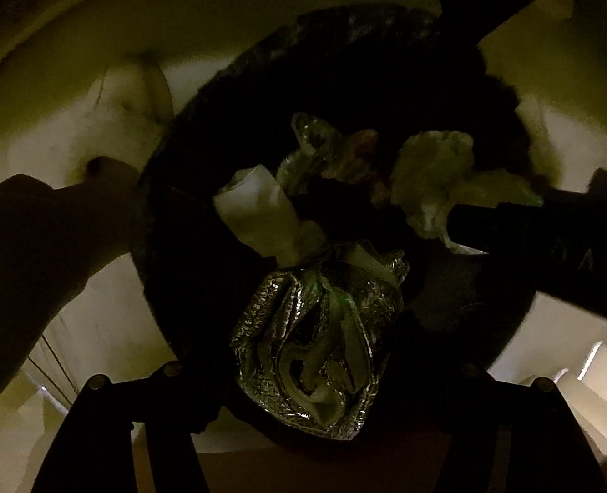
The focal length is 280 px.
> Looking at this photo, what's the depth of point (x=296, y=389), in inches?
3.8in
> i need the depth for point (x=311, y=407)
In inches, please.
3.8in
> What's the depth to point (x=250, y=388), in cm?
10.0cm
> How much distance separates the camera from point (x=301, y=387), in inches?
3.8in
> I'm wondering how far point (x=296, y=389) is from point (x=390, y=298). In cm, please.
4.9cm
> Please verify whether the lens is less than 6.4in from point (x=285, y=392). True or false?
true
